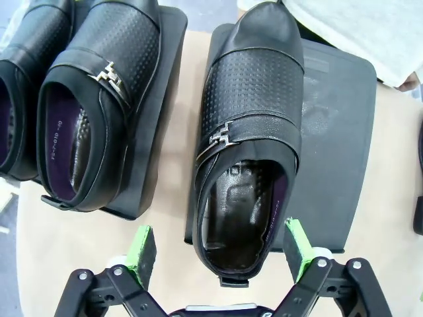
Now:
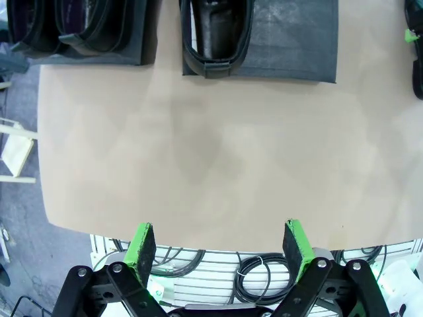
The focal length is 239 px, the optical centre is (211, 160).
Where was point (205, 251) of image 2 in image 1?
out of view
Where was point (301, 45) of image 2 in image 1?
[318, 216]
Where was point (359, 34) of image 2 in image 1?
[372, 177]
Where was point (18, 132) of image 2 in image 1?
out of view
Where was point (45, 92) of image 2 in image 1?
[27, 194]
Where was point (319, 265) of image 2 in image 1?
on the gripper
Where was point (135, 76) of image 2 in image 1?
hidden
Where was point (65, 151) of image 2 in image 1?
[46, 265]
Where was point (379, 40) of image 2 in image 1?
[391, 181]
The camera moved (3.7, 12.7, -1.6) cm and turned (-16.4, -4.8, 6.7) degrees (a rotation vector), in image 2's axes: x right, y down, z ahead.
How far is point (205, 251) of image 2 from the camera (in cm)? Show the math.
Same point in image 1: out of view, so can't triangulate
Depth by eye ≈ 56.4 cm
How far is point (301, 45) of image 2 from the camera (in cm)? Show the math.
Same point in image 1: (318, 216)
Lens distortion: too large to triangulate
Depth by eye ≈ 27.5 cm
